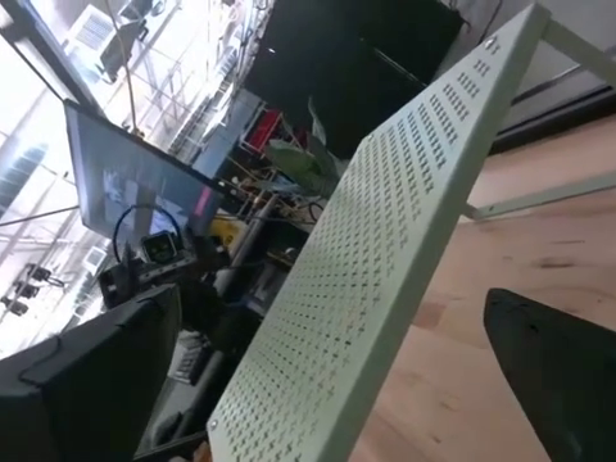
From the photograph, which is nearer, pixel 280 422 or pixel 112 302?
pixel 280 422

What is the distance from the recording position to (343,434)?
0.555ft

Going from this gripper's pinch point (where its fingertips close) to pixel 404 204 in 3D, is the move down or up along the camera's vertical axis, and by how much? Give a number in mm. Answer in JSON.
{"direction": "up", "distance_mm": 34}

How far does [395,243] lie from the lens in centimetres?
21.6

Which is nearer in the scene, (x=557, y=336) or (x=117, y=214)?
(x=557, y=336)

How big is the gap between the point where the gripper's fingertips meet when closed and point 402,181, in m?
0.161

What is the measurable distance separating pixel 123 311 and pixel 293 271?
300mm

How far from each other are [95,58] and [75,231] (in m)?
1.633

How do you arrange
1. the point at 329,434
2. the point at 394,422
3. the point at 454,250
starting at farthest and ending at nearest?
1. the point at 454,250
2. the point at 394,422
3. the point at 329,434

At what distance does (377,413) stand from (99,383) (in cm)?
39.7

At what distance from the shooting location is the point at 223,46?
4249 millimetres

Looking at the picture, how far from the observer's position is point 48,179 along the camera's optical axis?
12.649ft

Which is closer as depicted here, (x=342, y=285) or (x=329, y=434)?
(x=329, y=434)

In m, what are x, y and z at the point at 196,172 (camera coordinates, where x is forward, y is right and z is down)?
(1.005, -0.273, -0.143)

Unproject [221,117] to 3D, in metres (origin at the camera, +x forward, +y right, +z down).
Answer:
(4.230, -0.895, -1.168)

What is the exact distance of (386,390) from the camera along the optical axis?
1.401 feet

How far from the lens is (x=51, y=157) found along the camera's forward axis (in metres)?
3.805

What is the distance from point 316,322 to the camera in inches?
10.01

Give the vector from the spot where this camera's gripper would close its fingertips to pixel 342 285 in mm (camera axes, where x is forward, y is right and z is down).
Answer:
(141, 13, 14)

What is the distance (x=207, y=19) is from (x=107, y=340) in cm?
477.3

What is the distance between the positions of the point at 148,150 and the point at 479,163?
3.138 feet

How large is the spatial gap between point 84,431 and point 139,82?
14.828ft

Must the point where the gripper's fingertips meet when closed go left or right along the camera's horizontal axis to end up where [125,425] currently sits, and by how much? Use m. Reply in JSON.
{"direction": "left", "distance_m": 0.043}

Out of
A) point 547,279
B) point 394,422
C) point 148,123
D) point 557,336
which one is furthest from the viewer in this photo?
point 148,123

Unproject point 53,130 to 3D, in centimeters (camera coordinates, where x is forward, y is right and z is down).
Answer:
(376.0, -237.6, -93.9)

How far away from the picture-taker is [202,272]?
626mm

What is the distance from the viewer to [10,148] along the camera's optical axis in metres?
3.504
